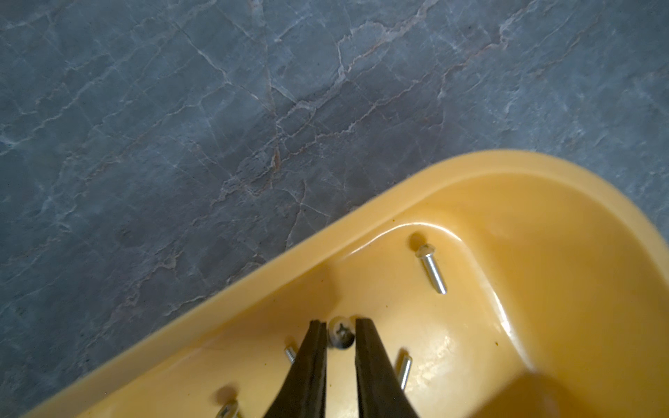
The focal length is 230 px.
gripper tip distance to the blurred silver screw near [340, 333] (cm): 1.7
